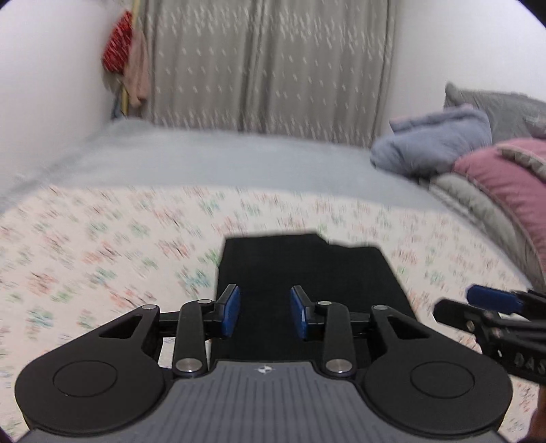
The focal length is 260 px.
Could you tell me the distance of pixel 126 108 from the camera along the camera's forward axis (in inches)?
68.88

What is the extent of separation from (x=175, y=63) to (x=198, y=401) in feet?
7.61

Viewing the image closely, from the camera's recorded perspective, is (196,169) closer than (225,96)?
Yes

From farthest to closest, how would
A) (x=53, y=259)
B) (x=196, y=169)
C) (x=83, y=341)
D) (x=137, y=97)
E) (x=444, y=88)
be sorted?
(x=137, y=97) > (x=444, y=88) > (x=196, y=169) > (x=53, y=259) > (x=83, y=341)

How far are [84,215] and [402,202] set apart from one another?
2.473ft

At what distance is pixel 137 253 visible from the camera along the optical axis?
31.7 cm

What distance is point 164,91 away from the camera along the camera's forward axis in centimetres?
179.7

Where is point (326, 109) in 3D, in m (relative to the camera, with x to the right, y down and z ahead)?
(0.541, -1.093, 1.997)

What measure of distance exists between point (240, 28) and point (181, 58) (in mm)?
554

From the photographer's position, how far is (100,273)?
273mm

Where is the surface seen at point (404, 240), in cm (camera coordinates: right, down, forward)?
(26.7, 1.2, 43.4)

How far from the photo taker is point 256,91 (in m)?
1.84

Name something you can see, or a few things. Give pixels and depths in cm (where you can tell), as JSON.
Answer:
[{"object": "pink pillow", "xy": [505, 184]}, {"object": "black pants", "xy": [307, 269]}, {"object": "floral sheet", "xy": [85, 245], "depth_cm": 30.9}, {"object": "grey dotted curtain", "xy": [270, 65], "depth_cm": 175.9}, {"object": "bed", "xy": [205, 164], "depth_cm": 68.3}, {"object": "grey-blue blanket", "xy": [430, 143], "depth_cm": 78.8}]

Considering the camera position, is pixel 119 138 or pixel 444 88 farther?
pixel 444 88

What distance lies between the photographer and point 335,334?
0.249ft

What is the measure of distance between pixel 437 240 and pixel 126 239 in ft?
1.93

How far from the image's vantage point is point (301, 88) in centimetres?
189.1

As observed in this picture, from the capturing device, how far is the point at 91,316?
0.22 metres
